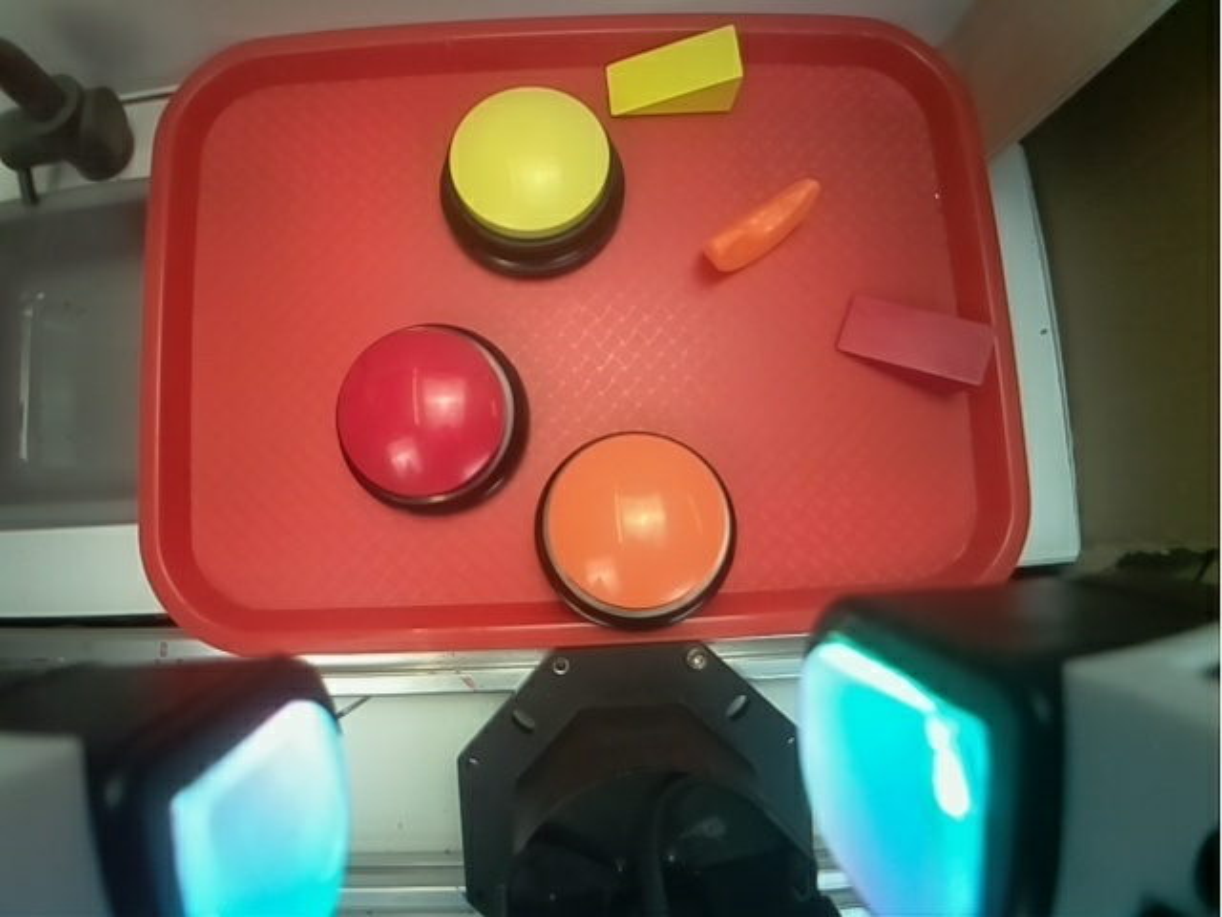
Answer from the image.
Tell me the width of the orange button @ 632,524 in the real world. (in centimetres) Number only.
7.9

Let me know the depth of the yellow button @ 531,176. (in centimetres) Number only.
27.4

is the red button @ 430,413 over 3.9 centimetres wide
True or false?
True

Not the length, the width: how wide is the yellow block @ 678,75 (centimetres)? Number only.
3.3

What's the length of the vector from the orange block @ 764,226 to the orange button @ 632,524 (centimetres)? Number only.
15.2

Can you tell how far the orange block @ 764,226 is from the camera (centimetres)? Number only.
28.6

